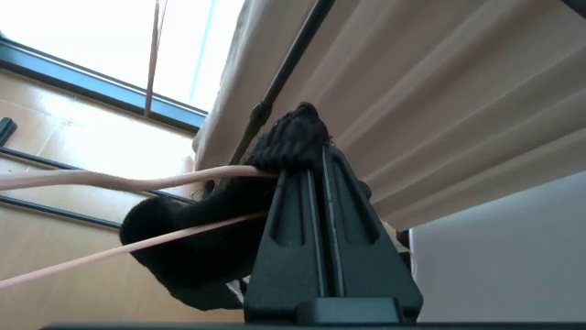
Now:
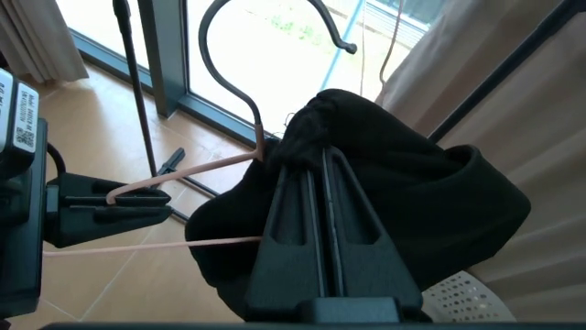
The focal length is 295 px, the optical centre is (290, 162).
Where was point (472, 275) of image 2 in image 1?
hidden
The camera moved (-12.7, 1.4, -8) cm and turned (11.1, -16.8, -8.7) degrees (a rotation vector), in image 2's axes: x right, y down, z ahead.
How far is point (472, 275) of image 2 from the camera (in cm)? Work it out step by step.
In image 1: hidden, so can't triangulate
Estimated depth ≈ 107.5 cm
